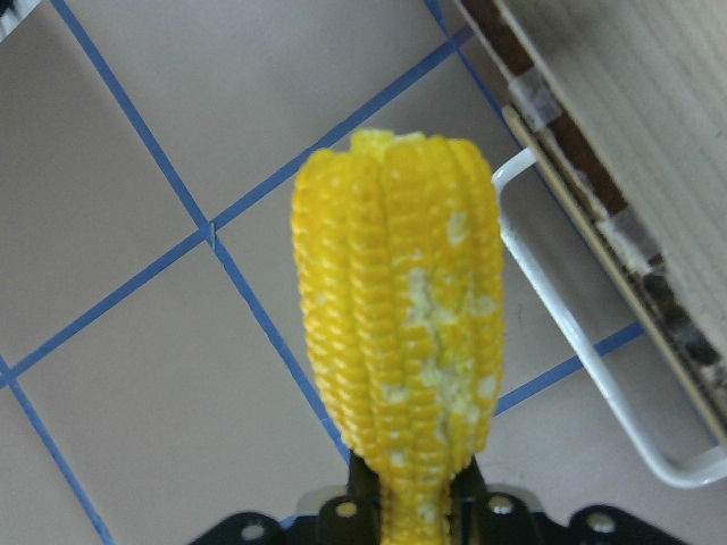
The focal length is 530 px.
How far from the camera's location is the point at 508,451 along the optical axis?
39.7 centimetres

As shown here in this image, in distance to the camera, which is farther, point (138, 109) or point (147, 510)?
point (147, 510)

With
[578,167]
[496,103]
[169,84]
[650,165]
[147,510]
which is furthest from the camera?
[147,510]

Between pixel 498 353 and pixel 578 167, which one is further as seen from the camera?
pixel 578 167

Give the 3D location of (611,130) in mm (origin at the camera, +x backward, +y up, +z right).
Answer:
(-252, 69, 117)

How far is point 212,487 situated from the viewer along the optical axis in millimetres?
449

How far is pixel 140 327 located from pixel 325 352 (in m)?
0.376

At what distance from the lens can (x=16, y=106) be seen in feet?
1.496

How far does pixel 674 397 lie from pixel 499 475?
13.7 cm

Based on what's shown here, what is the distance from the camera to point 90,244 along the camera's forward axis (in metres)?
0.453

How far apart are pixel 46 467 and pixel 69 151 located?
28.7cm

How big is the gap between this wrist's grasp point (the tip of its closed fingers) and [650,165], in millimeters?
188

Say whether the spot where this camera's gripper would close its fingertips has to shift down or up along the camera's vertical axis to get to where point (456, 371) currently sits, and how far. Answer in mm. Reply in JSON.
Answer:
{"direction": "up", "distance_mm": 35}

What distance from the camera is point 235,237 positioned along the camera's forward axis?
1.396 ft

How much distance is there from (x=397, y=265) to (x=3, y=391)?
51.6 cm

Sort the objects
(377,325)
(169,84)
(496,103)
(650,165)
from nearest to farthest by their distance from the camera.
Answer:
1. (377,325)
2. (650,165)
3. (496,103)
4. (169,84)

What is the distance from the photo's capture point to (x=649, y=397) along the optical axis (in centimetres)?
37.4

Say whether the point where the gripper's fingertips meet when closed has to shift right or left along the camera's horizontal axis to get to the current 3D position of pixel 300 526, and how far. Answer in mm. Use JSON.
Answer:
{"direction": "left", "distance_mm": 27}

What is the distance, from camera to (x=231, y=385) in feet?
1.436

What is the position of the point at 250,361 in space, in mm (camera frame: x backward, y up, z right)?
(-432, -71, -95)

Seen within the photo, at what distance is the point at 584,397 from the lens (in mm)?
383

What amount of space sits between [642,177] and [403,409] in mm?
197

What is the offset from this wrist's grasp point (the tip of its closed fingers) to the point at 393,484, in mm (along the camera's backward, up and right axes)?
(36, 8, -6)

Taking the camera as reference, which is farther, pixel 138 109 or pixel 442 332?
pixel 138 109

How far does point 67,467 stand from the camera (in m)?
0.477

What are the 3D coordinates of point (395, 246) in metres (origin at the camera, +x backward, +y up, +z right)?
(-0.110, 0.006, 0.006)
